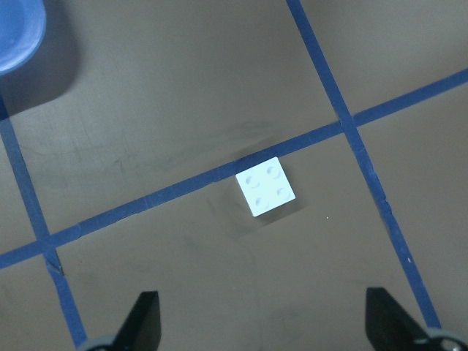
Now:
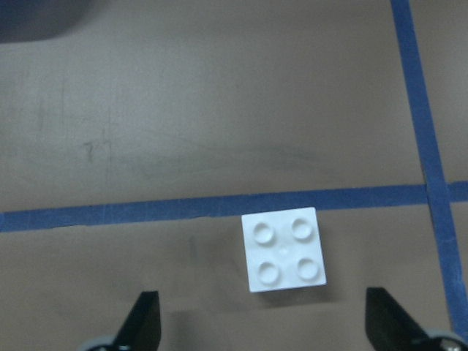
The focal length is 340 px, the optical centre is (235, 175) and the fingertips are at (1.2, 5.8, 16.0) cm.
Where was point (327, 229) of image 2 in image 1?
[288, 166]
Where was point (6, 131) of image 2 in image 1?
[57, 170]
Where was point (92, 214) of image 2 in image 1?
[138, 205]
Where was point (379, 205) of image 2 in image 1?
[315, 142]
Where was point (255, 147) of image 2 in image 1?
[228, 129]
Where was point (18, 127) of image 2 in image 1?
[64, 165]
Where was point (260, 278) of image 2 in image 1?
[257, 208]
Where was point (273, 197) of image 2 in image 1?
[250, 157]
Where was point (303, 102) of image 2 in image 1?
[249, 90]
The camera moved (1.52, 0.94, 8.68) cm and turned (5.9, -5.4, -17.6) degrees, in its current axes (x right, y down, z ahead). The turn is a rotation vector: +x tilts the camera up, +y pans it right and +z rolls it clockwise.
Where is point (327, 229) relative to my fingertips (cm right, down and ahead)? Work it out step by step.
Same point in image 1: (288, 166)
Lens distortion: small
Without the rotation = (288, 166) rotated by (-5.9, 5.4, 17.6) degrees = (316, 223)
Disparity in x = 316 - 327 = -11 px
Pixels from centre = 316 - 235 = 81 px
Depth = (focal length × move right - pixels from centre × move ahead) / disparity = (340 × 1.52 - 81 × 8.68) / (-11) = (516.8 - 703.08) / (-11) = -186.28 / (-11) = 16.9 cm
Right of the camera = (x - centre x) × depth / focal length = (327 - 235) × 16.9 / 340 = 4.6 cm
Down from the camera = (y - centre y) × depth / focal length = (229 - 175) × 16.9 / 340 = 2.7 cm
From the fingertips = (right, down, depth) - fingertips = (4.6, 2.7, 16.9) - (1.2, 5.8, 16.0) = (3.4, -3.1, 0.9) cm
Between the fingers? no
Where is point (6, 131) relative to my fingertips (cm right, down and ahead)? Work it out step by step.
Same point in image 1: (57, 170)
Lens distortion: small
Without the rotation = (57, 170) rotated by (-5.9, 5.4, 17.6) degrees = (100, 158)
Disparity in x = 100 - 6 = 94 px
Pixels from centre = 100 - 235 = -135 px
Depth = (focal length × move right - pixels from centre × move ahead) / disparity = (340 × 1.52 - (-135) × 8.68) / 94 = (516.8 - (-1171.8)) / 94 = 1688.6 / 94 = 18.0 cm
Right of the camera = (x - centre x) × depth / focal length = (6 - 235) × 18.0 / 340 = -12.1 cm
Down from the camera = (y - centre y) × depth / focal length = (131 - 175) × 18.0 / 340 = -2.3 cm
From the fingertips = (right, down, depth) - fingertips = (-12.1, -2.3, 18.0) - (1.2, 5.8, 16.0) = (-13.3, -8.1, 2.0) cm
Between the fingers? no
